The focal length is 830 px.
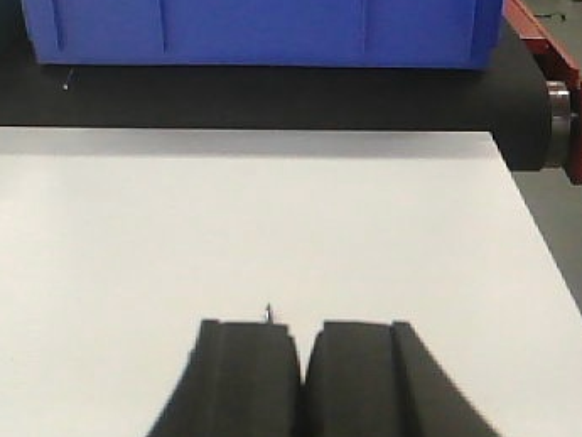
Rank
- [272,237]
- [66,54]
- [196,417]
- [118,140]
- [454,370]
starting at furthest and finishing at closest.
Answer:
[66,54] > [118,140] > [272,237] > [454,370] > [196,417]

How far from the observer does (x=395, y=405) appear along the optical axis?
0.325 feet

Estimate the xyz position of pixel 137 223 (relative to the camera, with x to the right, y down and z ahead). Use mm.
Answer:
(-112, 3, 611)

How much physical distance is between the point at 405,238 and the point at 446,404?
1.619 ft

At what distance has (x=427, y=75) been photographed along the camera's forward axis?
2.597ft

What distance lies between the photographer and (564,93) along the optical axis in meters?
0.77

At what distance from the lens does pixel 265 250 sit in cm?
57.7

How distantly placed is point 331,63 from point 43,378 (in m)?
0.44

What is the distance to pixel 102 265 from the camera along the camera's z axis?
56.0cm

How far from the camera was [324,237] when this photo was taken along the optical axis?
0.59m

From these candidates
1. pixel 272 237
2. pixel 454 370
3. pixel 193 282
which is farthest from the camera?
pixel 272 237

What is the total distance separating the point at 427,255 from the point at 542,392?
143mm

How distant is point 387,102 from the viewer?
0.77 metres

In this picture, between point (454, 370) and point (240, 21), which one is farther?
point (240, 21)

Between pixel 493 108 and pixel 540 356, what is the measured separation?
344 mm

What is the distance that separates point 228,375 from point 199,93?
70.0 centimetres

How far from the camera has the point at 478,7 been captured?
75.4cm

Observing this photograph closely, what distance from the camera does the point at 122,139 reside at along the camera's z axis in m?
0.75

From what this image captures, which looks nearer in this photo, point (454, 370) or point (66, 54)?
point (454, 370)

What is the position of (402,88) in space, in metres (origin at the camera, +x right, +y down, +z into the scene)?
(0.105, -0.123, 0.780)

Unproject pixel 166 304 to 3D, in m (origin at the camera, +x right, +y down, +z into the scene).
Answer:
(-0.077, 0.053, 0.521)

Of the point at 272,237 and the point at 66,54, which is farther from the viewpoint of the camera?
the point at 66,54

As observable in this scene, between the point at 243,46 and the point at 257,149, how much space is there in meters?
0.12
